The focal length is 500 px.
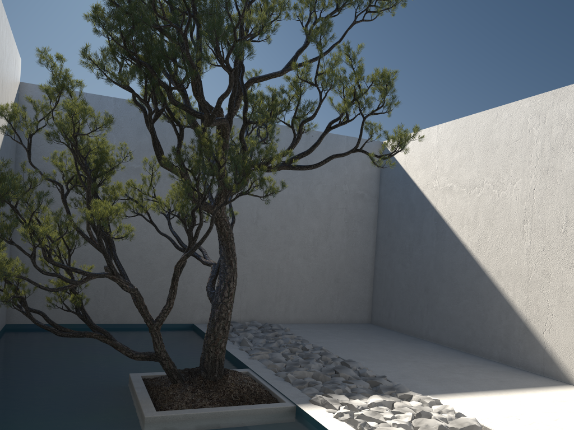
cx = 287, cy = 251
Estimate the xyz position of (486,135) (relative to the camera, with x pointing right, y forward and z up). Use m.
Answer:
(2.24, 5.55, 1.29)

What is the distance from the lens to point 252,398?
3.46 m

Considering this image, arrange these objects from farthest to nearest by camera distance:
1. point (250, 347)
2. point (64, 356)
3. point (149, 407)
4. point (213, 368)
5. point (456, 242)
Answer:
point (456, 242)
point (250, 347)
point (64, 356)
point (213, 368)
point (149, 407)

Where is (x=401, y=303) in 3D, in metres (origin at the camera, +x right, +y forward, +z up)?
(1.58, 6.83, -0.73)

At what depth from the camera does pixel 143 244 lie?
6.18m

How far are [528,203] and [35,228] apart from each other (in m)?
4.47

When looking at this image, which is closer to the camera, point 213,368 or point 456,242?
point 213,368

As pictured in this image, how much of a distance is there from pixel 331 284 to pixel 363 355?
2185 mm

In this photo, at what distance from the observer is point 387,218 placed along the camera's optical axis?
7243 millimetres

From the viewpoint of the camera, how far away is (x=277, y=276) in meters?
6.90

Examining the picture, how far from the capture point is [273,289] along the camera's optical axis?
687 cm

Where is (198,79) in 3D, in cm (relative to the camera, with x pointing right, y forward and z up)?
(-46, 256, 88)

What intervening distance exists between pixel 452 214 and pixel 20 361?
15.8ft

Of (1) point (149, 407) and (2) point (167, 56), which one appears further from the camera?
(1) point (149, 407)

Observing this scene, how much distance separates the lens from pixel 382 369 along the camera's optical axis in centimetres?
457

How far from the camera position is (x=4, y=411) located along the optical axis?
3.06 meters

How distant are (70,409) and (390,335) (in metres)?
4.32

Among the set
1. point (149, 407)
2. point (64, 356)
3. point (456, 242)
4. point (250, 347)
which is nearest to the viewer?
point (149, 407)

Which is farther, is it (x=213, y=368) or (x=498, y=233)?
(x=498, y=233)

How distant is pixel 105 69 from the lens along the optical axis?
3.07 metres

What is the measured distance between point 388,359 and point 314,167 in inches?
106

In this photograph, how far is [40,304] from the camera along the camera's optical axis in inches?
227

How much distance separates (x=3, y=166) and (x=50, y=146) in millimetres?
3799
